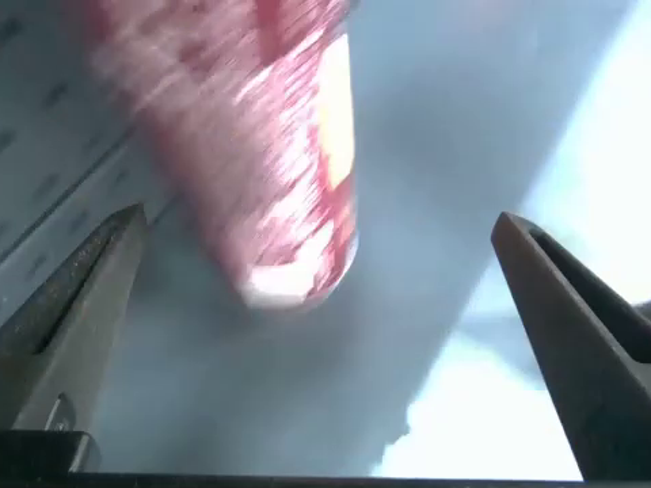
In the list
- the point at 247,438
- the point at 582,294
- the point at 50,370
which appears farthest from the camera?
the point at 247,438

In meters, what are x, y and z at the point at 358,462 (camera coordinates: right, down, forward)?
(0.012, 0.083, 0.167)

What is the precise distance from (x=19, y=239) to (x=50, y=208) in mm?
17

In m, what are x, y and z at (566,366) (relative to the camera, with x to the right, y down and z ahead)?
(0.050, 0.026, 0.097)

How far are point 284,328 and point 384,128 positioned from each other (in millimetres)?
128

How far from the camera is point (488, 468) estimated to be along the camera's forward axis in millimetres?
170

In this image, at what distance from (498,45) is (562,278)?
0.23 meters

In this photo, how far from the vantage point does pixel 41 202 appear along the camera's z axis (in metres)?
0.16

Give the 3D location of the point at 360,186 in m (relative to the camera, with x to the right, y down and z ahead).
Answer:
(0.017, -0.030, 0.231)

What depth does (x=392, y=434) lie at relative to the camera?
174mm

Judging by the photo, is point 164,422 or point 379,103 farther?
point 379,103

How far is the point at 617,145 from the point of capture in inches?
9.83

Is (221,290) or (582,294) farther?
(221,290)

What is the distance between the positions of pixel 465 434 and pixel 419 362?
0.03m

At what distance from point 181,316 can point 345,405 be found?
0.08 m

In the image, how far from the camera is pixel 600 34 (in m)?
0.29

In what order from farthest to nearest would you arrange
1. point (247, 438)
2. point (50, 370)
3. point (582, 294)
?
1. point (247, 438)
2. point (582, 294)
3. point (50, 370)

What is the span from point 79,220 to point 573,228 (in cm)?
22.8

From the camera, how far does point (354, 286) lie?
7.98 inches

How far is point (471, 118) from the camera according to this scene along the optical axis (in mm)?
257

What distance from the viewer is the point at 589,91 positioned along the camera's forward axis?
26.9 centimetres

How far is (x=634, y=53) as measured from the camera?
28.5cm
